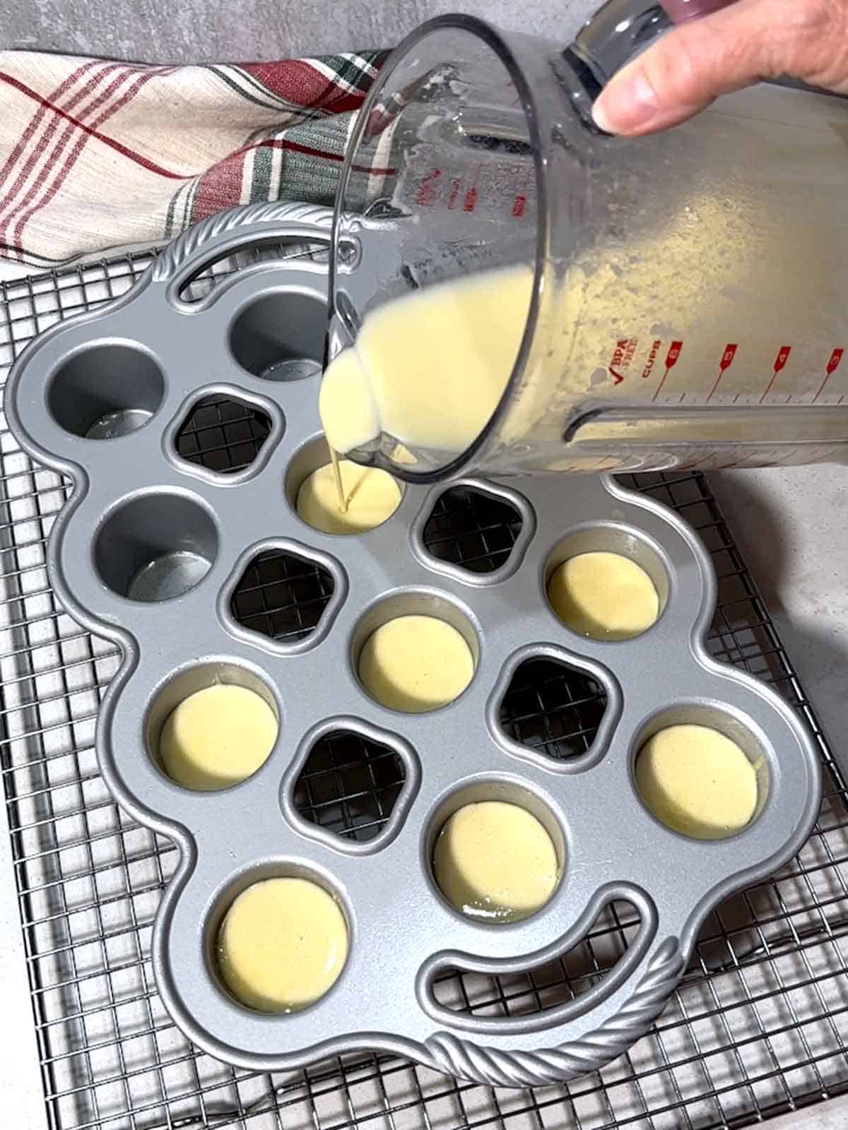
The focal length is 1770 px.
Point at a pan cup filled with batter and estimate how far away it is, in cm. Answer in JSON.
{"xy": [282, 943], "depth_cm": 65.0}
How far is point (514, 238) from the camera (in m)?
0.612
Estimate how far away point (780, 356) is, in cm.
56.3
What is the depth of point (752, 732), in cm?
66.5
